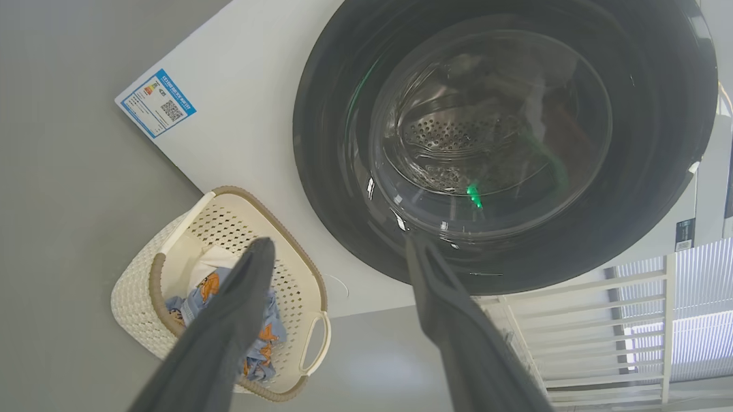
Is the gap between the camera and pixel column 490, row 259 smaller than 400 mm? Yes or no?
no
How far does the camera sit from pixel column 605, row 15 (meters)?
0.318 m
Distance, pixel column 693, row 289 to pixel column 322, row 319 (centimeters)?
187.2 cm
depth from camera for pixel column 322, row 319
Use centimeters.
57.8 cm
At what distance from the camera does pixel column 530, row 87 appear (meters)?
0.413 m
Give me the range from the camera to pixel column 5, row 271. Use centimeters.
31.8 cm
